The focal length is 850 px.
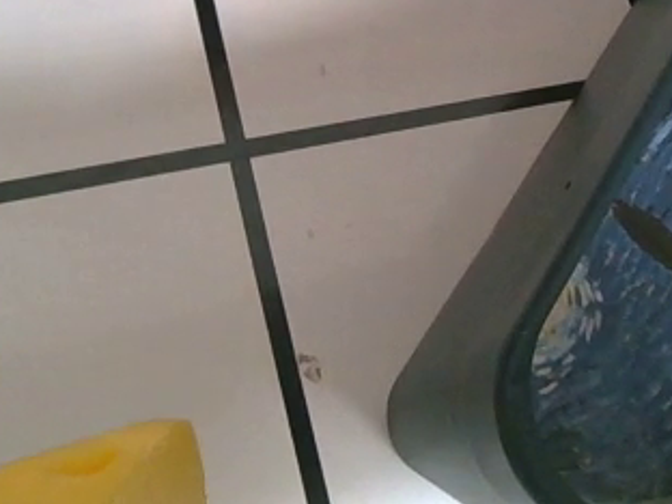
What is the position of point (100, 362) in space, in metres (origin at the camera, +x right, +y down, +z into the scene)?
(-0.041, 0.019, 0.159)

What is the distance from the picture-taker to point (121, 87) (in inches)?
6.65

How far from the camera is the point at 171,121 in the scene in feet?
0.555

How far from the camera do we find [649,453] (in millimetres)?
91

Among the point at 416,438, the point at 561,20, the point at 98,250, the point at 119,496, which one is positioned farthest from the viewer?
the point at 561,20

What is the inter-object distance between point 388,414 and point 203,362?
0.035m

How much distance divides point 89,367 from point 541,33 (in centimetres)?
11.6

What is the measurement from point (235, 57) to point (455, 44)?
0.048 m

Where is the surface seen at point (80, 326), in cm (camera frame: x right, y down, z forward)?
(-4.4, 1.3, 16.0)

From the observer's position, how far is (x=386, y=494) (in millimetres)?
162

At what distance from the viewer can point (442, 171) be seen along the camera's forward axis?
0.578 feet

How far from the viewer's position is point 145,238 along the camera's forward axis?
164mm

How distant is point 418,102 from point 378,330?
0.160 ft

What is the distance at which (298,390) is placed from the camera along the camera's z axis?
163mm

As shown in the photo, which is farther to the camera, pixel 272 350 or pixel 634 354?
pixel 272 350

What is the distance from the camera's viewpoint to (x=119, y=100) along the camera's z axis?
0.553 feet

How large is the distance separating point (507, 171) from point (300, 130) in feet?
0.146

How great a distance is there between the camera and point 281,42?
0.578 feet

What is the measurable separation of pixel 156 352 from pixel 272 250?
28 mm

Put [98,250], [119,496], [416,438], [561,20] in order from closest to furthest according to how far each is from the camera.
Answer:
[119,496]
[416,438]
[98,250]
[561,20]

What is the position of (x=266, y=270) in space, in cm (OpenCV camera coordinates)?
(-1.3, 0.3, 16.7)

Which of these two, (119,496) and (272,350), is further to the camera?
(272,350)
